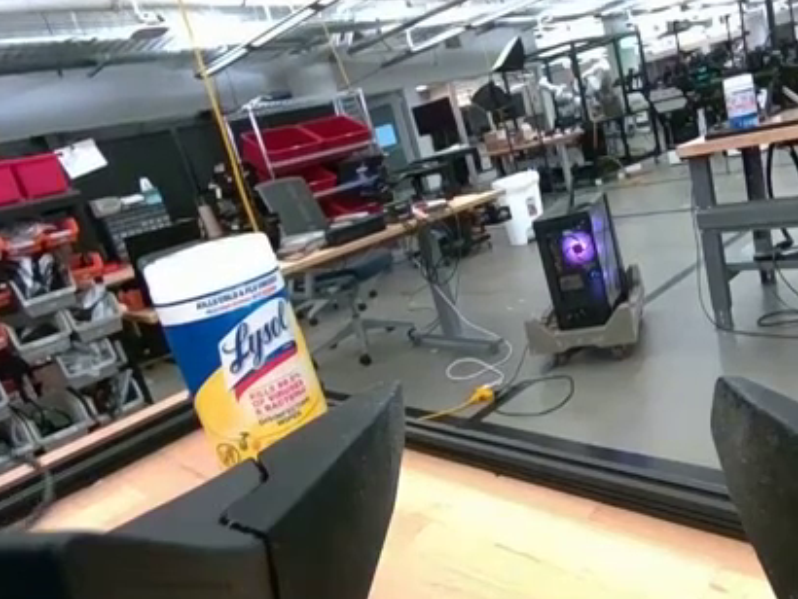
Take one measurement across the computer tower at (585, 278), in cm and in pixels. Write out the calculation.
Real size ≈ 50.1 cm
Endpoints: (569, 207), (597, 326)
Size in pixels = √((597 − 569)² + (326 − 207)²) = 122 px
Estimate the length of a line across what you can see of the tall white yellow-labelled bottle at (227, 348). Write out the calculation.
Real size ≈ 10.0 cm
Endpoints: (179, 367), (297, 322)
Size in pixels = √((297 − 179)² + (367 − 322)²) = 126 px
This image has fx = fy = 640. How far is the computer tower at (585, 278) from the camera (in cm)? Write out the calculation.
Depth = focal length × real size ÷ size in pixels = 640 × 50.1 ÷ 122 = 262.8 cm
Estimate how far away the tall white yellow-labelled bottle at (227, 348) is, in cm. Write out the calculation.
Depth = focal length × real size ÷ size in pixels = 640 × 10.0 ÷ 126 = 50.8 cm
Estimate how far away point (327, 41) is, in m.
4.63
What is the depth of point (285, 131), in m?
4.68
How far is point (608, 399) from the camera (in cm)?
229.2
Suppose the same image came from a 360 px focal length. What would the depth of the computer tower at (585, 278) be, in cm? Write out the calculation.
Depth = focal length × real size ÷ size in pixels = 360 × 50.1 ÷ 122 = 147.8 cm
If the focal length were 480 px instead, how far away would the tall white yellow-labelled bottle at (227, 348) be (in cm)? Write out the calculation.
Depth = focal length × real size ÷ size in pixels = 480 × 10.0 ÷ 126 = 38.1 cm
